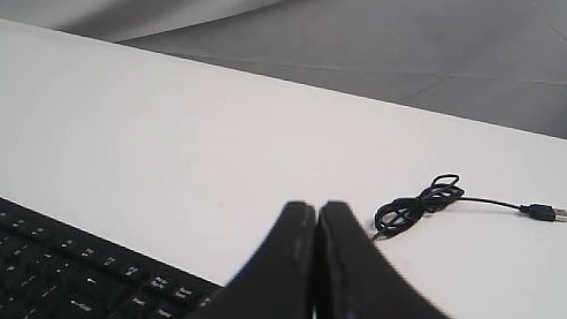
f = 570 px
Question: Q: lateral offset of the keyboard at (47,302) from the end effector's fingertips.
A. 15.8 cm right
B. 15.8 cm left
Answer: B

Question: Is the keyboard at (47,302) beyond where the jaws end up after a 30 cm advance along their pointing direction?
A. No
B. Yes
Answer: A

